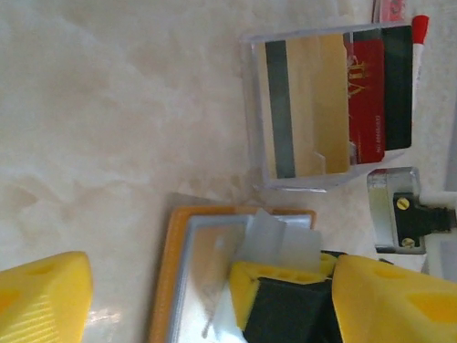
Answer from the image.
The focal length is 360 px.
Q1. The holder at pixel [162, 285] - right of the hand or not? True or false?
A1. false

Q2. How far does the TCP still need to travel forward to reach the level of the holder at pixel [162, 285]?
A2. around 74 millimetres

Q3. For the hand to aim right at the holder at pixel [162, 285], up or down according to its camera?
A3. down

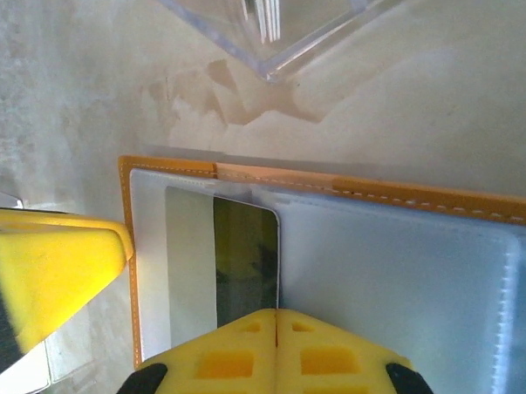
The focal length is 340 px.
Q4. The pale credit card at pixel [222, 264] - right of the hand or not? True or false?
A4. false

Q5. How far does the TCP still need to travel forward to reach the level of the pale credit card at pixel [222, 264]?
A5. around 21 millimetres

